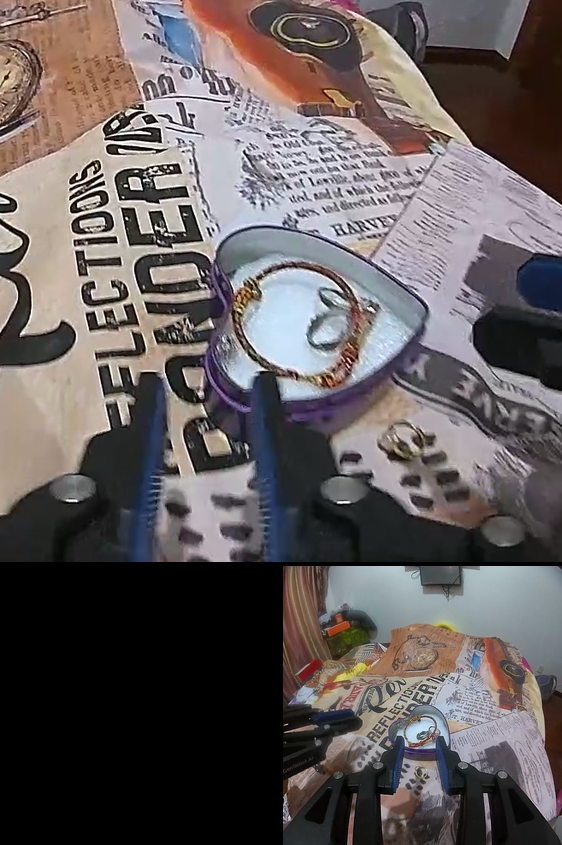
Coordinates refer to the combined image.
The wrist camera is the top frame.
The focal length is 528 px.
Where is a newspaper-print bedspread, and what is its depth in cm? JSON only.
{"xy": [39, 235], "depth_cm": 28.6}
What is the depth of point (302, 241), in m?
0.248
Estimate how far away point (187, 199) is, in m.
0.302
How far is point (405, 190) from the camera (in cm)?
33.2
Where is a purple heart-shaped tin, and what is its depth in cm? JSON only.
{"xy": [416, 316], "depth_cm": 21.6}
